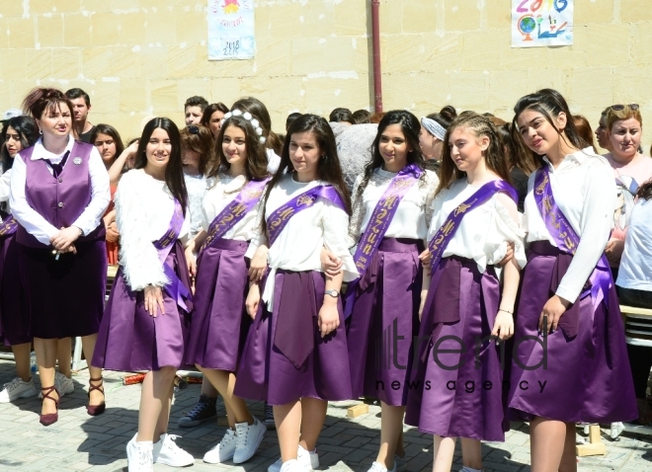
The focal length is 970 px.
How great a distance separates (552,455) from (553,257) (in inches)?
32.3

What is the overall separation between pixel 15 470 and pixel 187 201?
5.14 feet

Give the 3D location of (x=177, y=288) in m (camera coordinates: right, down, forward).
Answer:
(-0.74, 0.26, 4.79)

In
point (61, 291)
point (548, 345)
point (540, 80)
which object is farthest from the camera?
point (540, 80)

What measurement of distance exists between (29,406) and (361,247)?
2.60 m

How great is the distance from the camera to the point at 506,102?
328 inches

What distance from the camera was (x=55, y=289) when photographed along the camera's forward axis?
569 centimetres

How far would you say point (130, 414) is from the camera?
5.71 meters

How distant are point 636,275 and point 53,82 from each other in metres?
7.06

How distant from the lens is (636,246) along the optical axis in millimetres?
5230

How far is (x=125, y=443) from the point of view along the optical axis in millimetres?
5180

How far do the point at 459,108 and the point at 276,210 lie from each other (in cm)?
436

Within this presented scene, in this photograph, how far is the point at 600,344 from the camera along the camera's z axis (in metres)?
4.02

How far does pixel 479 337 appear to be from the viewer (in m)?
4.15

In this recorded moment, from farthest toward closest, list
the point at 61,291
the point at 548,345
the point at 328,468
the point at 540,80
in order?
the point at 540,80 → the point at 61,291 → the point at 328,468 → the point at 548,345

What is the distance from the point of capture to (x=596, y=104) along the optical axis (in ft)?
26.5

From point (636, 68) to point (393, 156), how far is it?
4.07 metres

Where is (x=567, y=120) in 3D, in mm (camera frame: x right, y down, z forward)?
(1039, -495, 4168)

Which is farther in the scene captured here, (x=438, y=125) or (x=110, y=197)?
(x=110, y=197)

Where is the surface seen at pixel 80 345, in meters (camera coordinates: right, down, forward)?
(-1.69, 0.75, 6.68)

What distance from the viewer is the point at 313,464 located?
185 inches

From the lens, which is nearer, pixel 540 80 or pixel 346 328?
pixel 346 328

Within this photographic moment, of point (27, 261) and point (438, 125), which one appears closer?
point (438, 125)
